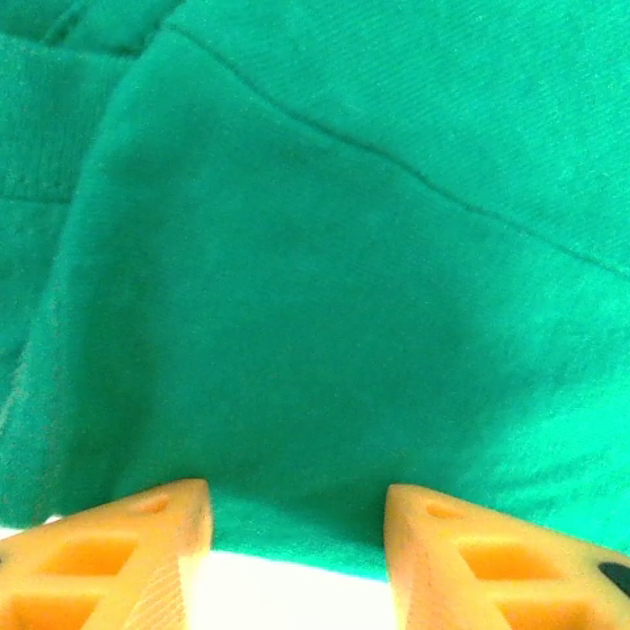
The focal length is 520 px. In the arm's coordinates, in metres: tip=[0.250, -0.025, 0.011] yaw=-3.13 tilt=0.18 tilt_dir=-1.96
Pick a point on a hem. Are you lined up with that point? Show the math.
Hem: at (302, 540)
Where the gripper would land: (297, 507)
Error right in the image ≈ 0.001 m
Error up in the image ≈ -0.006 m
Image right, in the arm's axes = (cos(yaw), sin(yaw)) = (cos(-3.13), sin(-3.13)) = (-1.000, -0.012)
Image up, in the arm's axes = (-sin(yaw), cos(yaw)) = (0.012, -1.000)
Move = error right × image right + error up × image up = 0.001 × (-1.000, -0.012) + (-0.006) × (0.012, -1.000) = (-0.001, 0.006) m
Goal = tip + move = (0.250, -0.025) + (-0.001, 0.006) = (0.249, -0.019) m
Length of the move = √((-0.001)² + 0.006²) = 0.006 m
Lined up (within 0.02 m)? 0.006 < 0.02, so yes
